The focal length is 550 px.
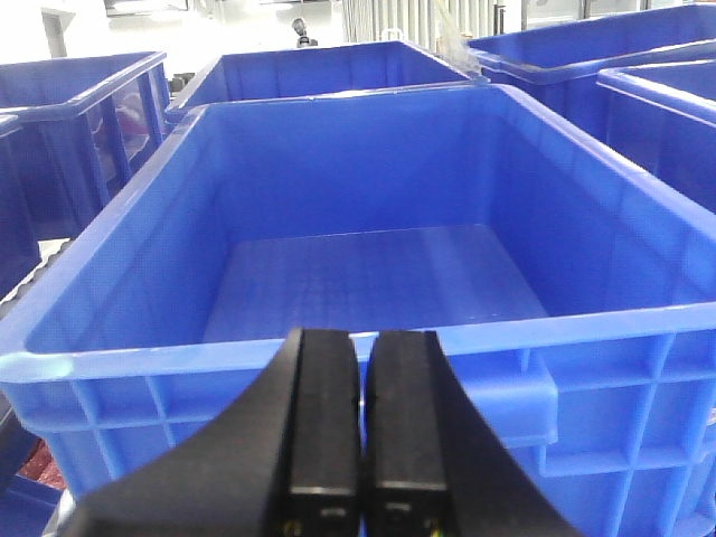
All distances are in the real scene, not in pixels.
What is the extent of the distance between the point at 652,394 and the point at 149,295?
0.932 ft

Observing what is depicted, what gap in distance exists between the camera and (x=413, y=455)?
0.083m

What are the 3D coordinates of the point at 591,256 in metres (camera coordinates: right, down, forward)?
(0.166, 0.009, 0.374)

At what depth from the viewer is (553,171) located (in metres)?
0.430

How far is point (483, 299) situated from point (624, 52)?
68.8 centimetres

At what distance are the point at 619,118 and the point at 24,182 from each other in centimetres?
66.4

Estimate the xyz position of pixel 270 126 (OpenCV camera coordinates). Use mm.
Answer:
(-79, -123, 581)

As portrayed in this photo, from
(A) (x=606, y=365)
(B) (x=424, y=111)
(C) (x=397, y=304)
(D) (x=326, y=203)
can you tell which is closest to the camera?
(A) (x=606, y=365)

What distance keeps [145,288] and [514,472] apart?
12.31 inches

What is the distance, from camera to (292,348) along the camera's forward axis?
0.111m

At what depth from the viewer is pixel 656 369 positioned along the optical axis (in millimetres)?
211

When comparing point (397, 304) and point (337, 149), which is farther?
point (337, 149)

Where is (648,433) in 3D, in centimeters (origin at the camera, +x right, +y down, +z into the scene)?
(12.5, 7.8, 22.9)

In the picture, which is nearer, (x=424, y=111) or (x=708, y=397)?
(x=708, y=397)

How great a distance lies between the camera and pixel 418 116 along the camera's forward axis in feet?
1.901

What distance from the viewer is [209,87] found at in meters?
0.785

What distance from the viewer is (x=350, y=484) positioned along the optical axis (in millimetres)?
76

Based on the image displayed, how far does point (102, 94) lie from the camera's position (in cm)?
66.4

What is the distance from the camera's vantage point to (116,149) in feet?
2.373

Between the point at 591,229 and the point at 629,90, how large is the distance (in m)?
0.255

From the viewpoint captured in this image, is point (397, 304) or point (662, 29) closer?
point (397, 304)

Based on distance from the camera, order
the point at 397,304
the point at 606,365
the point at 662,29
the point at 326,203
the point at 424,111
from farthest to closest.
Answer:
the point at 662,29 > the point at 326,203 > the point at 424,111 > the point at 397,304 > the point at 606,365

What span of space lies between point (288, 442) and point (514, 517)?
1.27 inches
